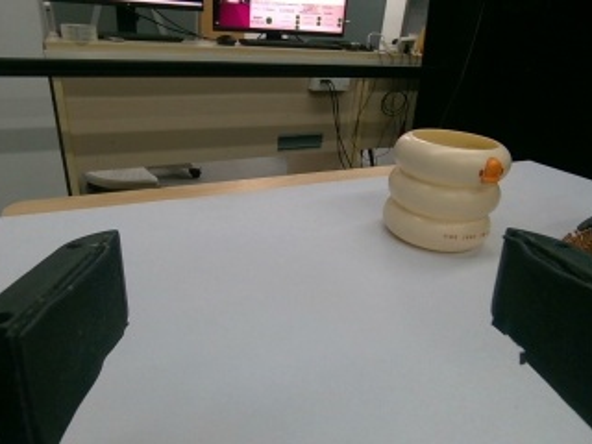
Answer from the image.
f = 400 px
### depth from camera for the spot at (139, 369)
0.7 ft

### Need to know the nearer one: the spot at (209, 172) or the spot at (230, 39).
the spot at (230, 39)

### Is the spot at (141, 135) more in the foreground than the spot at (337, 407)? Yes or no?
no

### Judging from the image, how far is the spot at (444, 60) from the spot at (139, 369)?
5.1 ft

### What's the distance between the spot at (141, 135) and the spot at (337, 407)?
4.5 ft

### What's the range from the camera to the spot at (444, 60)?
4.9 ft

